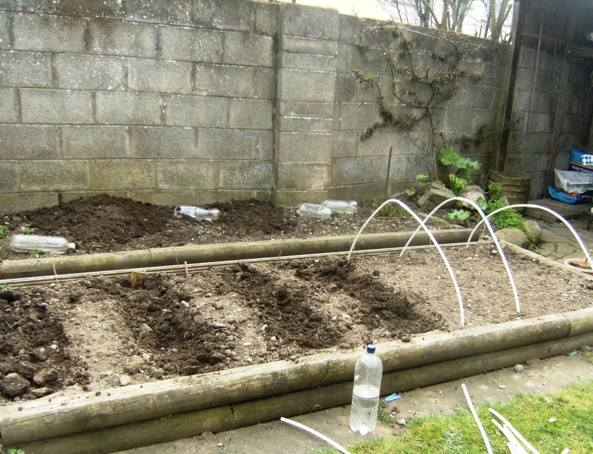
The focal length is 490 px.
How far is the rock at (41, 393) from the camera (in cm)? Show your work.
Edge pixels: (31, 394), (52, 390)
Actual size ≈ 10.9 cm
Apparent size = sqrt((52 - 31)^2 + (394 - 390)^2) = 21 px
Distance from the camera = focal length * actual size / apparent size = 490 * 10.9 / 21 = 254.3 cm
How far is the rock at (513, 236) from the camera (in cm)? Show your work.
Edge pixels: (496, 231), (527, 242)
Actual size ≈ 38.3 cm
Apparent size = sqrt((527 - 496)^2 + (242 - 231)^2) = 33 px
Distance from the camera = focal length * actual size / apparent size = 490 * 38.3 / 33 = 568.7 cm
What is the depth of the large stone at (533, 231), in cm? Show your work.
Edge pixels: (524, 219), (538, 239)
Actual size ≈ 31.6 cm
Apparent size = sqrt((538 - 524)^2 + (239 - 219)^2) = 24 px
Distance from the camera = focal length * actual size / apparent size = 490 * 31.6 / 24 = 645.2 cm
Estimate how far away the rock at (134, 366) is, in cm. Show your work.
Edge pixels: (140, 356), (127, 373)
Actual size ≈ 12.3 cm
Apparent size = sqrt((140 - 127)^2 + (373 - 356)^2) = 21 px
Distance from the camera = focal length * actual size / apparent size = 490 * 12.3 / 21 = 287.0 cm
